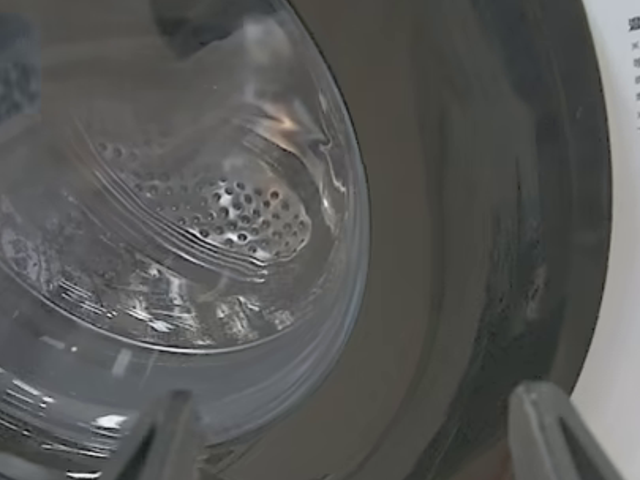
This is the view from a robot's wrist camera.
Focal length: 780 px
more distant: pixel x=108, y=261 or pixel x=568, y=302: Pixel x=108, y=261
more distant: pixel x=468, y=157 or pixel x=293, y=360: Pixel x=293, y=360
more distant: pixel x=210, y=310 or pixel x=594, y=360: Pixel x=210, y=310
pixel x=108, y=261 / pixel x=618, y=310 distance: 25.9 cm
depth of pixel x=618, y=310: 30.8 cm
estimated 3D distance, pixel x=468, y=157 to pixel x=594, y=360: 11.6 cm
